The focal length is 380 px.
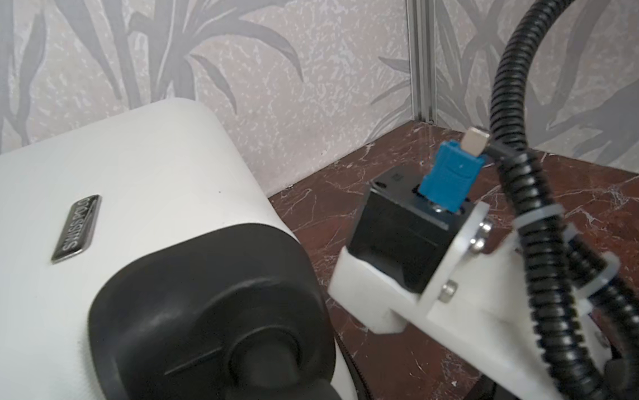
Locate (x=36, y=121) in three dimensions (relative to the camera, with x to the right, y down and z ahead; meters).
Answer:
(-0.350, -0.089, 0.456)

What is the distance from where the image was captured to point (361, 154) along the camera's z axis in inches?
26.31

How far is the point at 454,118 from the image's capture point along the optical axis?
75.9cm

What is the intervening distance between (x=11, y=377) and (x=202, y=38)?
20.26 inches

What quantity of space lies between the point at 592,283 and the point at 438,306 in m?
0.041

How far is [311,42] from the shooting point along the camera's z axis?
638 mm

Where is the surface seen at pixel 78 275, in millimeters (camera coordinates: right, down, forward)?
(-83, 24, 122)

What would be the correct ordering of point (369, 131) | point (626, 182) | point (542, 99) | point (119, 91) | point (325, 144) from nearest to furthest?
point (626, 182) < point (119, 91) < point (542, 99) < point (325, 144) < point (369, 131)

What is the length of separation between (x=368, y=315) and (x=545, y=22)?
0.334 feet

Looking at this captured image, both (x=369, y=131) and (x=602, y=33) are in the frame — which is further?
(x=369, y=131)

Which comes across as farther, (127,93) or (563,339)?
(127,93)

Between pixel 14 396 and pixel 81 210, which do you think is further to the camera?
pixel 81 210

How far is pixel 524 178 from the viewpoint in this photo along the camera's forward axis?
108 millimetres

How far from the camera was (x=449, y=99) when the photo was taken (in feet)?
2.477

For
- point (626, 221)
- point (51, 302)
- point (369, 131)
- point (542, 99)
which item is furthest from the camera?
point (369, 131)

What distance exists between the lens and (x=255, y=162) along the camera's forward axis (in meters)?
0.640

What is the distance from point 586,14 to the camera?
0.533 m

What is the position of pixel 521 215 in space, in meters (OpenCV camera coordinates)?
(0.055, 0.005, 0.107)

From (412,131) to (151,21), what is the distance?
17.28 inches

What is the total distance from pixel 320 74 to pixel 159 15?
0.263m

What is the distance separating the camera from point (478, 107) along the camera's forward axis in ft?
2.334

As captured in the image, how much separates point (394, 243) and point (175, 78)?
502 millimetres

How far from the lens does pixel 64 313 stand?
108mm
